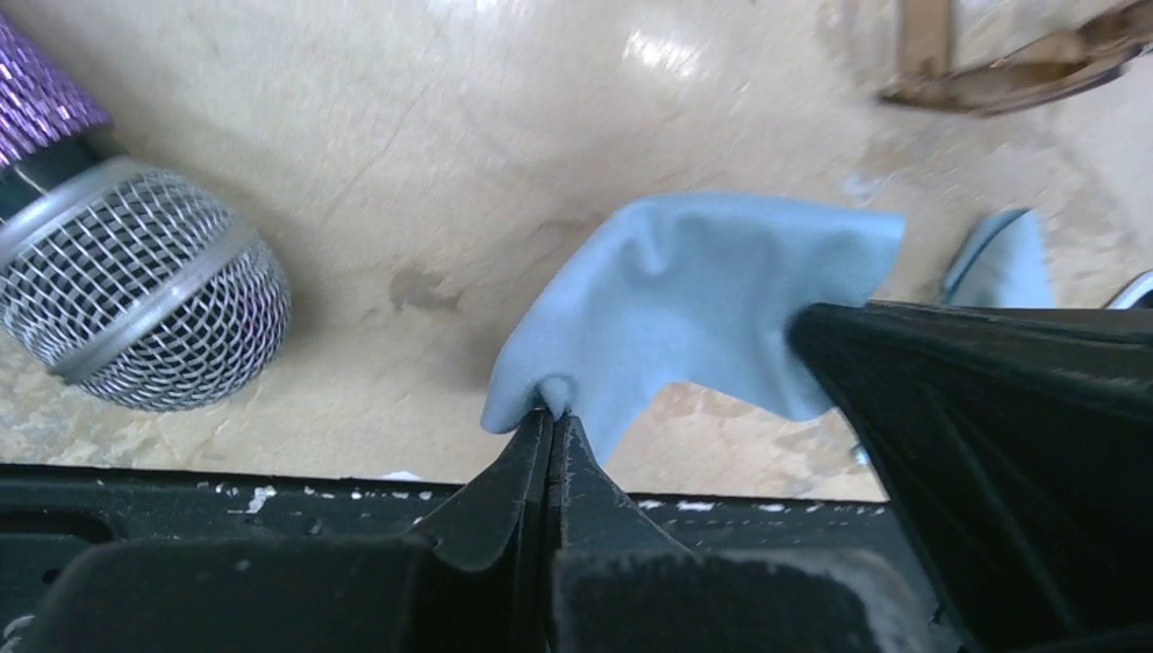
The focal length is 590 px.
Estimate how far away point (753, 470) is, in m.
0.26
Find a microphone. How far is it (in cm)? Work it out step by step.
Pixel: (146, 302)
Edges: (10, 334), (153, 166)
Size in the image = √((153 − 10)² + (334 − 166)²) = 221 px
Real size ≈ 4.1 cm
Depth = focal length × real size ÷ size in the image = 590 × 4.1 ÷ 221 = 10.9 cm
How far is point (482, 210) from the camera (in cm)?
17.3
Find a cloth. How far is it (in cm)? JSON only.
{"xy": [666, 306], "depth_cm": 16.4}
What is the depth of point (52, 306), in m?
0.11
